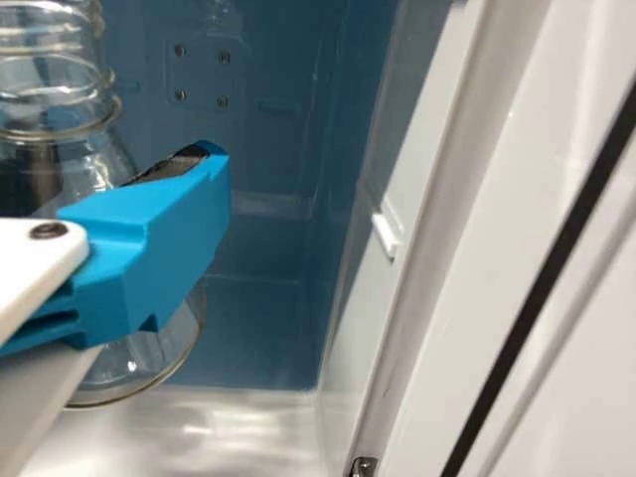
> What is the depth value of the spot at (343, 254) (inches)?
9.7
> What is the depth value of the spot at (346, 147) (inches)?
10.5
> What is the depth value of the spot at (263, 260) (inches)?
15.3
> What is the depth value of the spot at (357, 401) (inches)?
7.9
> What is the depth value of the spot at (253, 335) (inches)?
13.2
> What is the depth value of the spot at (289, 47) (inches)?
12.1
